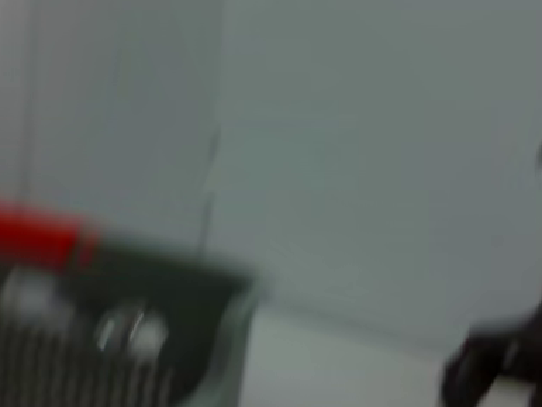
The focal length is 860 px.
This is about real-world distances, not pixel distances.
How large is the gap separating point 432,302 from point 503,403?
147 millimetres

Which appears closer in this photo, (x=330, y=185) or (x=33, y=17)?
(x=33, y=17)

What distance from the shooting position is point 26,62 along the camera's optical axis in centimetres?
64.3

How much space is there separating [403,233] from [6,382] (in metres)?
0.537

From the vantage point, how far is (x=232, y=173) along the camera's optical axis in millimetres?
1017

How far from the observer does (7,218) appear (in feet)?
1.623

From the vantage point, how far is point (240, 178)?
1.015 metres

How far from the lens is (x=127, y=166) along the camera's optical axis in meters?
0.818

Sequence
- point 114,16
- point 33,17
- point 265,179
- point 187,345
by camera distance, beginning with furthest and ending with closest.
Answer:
1. point 265,179
2. point 114,16
3. point 33,17
4. point 187,345

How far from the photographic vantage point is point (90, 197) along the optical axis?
30.09 inches

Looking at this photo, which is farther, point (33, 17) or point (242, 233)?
point (242, 233)

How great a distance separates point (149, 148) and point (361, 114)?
0.794ft

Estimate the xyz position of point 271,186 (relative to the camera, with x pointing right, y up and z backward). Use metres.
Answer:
(0.000, 0.020, -1.000)

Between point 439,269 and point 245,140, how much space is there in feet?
0.866

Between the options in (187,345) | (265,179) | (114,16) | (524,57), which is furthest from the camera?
(265,179)

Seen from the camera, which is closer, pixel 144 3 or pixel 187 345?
pixel 187 345

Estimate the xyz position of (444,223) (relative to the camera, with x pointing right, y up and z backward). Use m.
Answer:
(0.182, -0.020, -0.923)

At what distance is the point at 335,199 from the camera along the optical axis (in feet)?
3.184

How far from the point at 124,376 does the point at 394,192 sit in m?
0.522

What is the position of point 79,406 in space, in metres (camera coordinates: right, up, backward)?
(-0.110, -0.116, -0.491)

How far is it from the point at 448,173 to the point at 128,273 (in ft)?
1.721

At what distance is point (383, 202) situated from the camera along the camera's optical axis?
0.947 m

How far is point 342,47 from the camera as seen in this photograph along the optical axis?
37.15 inches
